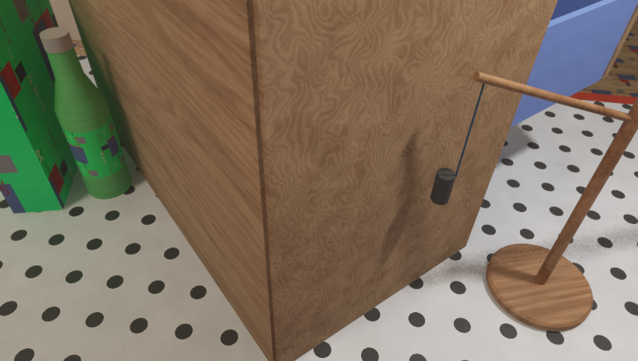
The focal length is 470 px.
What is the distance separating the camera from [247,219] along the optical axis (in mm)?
360

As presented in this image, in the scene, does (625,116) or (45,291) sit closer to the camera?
(625,116)

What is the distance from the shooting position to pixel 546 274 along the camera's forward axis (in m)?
0.54

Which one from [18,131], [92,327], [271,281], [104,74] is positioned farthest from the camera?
[104,74]

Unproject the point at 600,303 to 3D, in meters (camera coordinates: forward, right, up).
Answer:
(0.553, 0.333, -0.145)

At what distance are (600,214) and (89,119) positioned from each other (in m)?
0.69

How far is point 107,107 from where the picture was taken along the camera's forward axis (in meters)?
0.59

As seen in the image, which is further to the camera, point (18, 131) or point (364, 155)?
point (18, 131)

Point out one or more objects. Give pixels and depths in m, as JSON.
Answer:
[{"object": "bottle", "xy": [86, 119], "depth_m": 0.569}, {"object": "cap", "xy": [442, 186], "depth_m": 0.404}]

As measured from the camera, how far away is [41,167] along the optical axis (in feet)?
1.92

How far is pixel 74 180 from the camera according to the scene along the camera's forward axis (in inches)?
26.82

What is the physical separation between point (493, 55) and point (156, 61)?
0.28 m

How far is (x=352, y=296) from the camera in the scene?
48.6 centimetres

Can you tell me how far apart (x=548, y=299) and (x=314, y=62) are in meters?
0.43

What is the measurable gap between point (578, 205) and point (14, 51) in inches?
25.12

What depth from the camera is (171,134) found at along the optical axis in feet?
1.48

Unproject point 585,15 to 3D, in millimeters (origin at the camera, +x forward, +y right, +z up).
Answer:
(480, 273, 169)

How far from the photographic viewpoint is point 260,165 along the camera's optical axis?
0.30m
